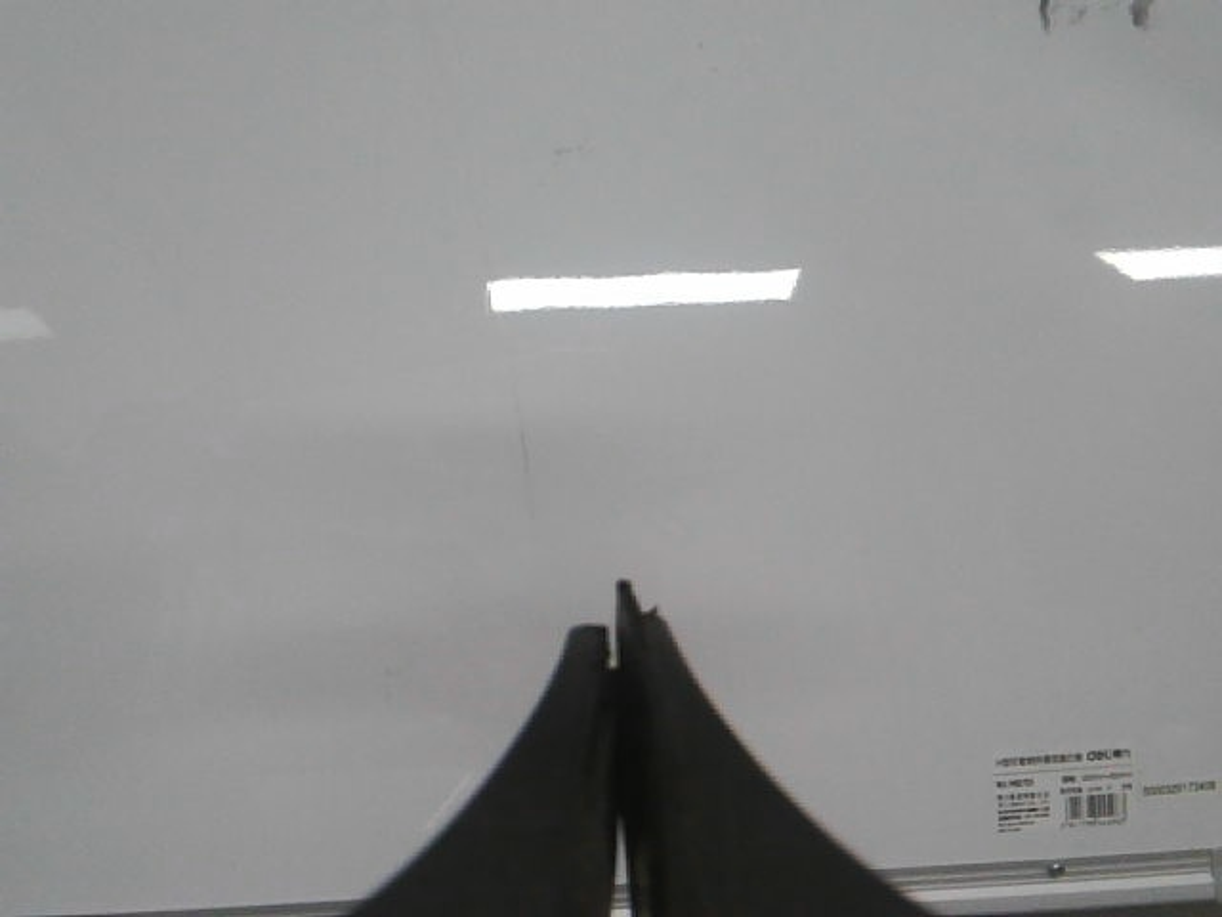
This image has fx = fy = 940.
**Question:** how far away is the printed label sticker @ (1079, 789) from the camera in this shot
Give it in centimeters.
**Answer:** 32.5 cm

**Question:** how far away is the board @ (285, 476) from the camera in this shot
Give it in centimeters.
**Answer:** 30.7 cm

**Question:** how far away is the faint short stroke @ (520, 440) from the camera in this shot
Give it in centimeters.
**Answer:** 30.8 cm

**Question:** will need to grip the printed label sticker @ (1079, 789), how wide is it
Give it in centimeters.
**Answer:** 2.7 cm

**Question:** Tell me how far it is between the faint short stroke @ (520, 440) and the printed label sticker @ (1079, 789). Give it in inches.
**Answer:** 8.9 in

